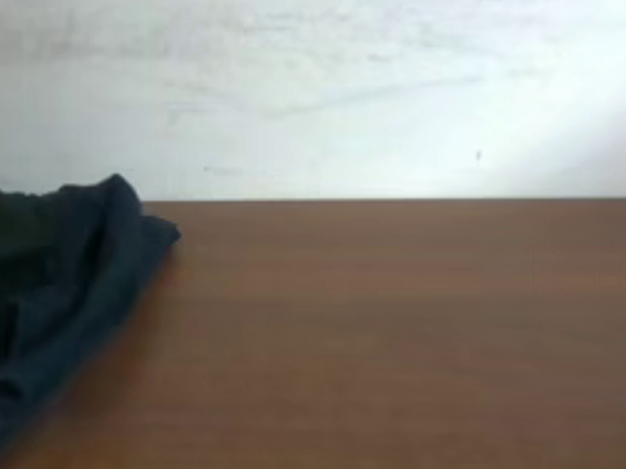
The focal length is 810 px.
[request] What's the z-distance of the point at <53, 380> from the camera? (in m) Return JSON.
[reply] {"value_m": 0.371}
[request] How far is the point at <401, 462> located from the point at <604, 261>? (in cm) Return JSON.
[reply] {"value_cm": 24.8}
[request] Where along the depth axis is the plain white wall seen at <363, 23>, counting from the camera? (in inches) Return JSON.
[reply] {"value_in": 22.9}
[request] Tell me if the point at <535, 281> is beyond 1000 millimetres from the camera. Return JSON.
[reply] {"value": false}
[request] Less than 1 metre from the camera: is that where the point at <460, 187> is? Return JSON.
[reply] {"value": true}
